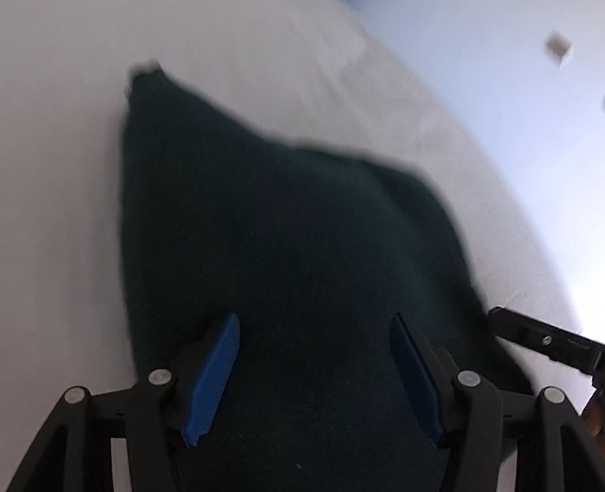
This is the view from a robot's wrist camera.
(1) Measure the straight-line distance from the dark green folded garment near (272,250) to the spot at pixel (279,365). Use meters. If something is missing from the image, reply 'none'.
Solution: around 0.051 m
